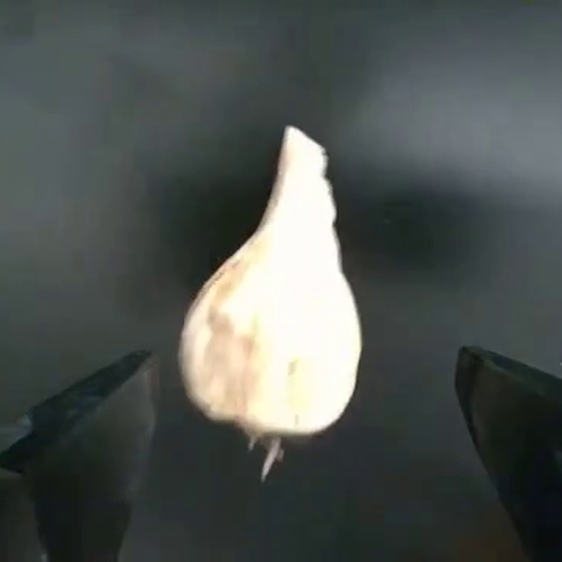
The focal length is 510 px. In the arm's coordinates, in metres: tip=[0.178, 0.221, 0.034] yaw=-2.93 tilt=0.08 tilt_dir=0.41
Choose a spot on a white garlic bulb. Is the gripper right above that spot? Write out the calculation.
White garlic bulb: at (275, 337)
Spot straight below the gripper: (317, 364)
Offset right in the picture ≈ -0.009 m
Offset up in the picture ≈ 0.006 m
Picture right, in the arm's axes = (cos(yaw), sin(yaw)) = (cos(-2.93), sin(-2.93)) = (-0.978, -0.210)
Picture up, in the arm's axes = (-sin(yaw), cos(yaw)) = (0.210, -0.978)
Move = offset right × picture right + offset up × picture up = -0.009 × (-0.978, -0.210) + 0.006 × (0.210, -0.978) = (0.010, -0.004) m
New position = tip + move = (0.178, 0.221) + (0.010, -0.004) = (0.188, 0.217) m
Distance to move = √(0.010² + (-0.004)²) = 0.011 m
Lined up (within 0.02 m)? 0.011 < 0.02, so yes
